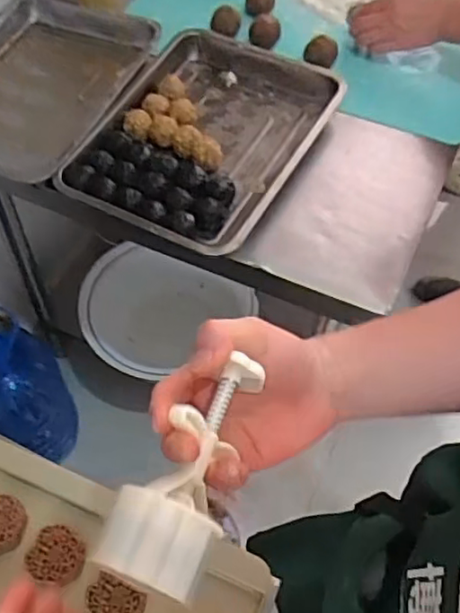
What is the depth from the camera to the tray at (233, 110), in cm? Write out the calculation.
Opposite edges: (265, 50), (140, 229)
Real size across the line of sight ≈ 29.9 cm
Apparent size = √((265 - 140)² + (229 - 50)²) = 218 px
Focal length ≈ 620 px
Distance from the camera = focal length · real size / apparent size = 620 · 29.9 / 218 = 85.0 cm
